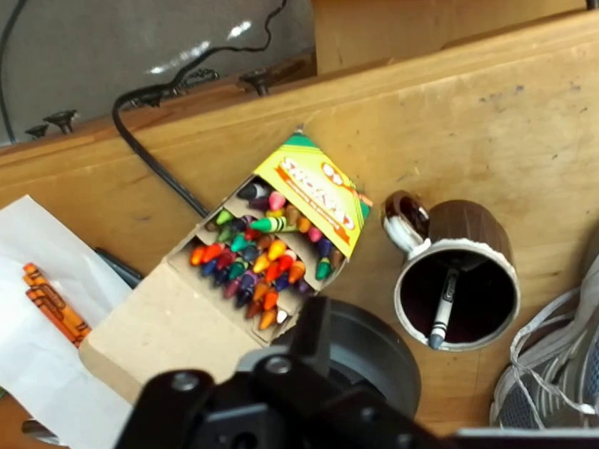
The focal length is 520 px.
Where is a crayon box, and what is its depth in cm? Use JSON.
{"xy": [320, 185], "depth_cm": 33.2}
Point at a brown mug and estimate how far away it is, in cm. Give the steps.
Position in the image: (470, 221)
Endpoints: (442, 202), (464, 349)
Apparent span = sqrt((464 - 442)**2 + (349 - 202)**2) = 149 px
Real span ~ 9.7 cm
Distance from the camera = focal length * real span / apparent span = 520 * 9.7 / 149 = 33.9 cm
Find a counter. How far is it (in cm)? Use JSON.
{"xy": [587, 128], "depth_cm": 33.2}
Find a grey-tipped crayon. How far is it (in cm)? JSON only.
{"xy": [445, 303], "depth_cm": 32.0}
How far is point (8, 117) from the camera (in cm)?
127.6
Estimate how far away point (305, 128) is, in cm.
36.3
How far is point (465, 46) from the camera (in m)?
0.328
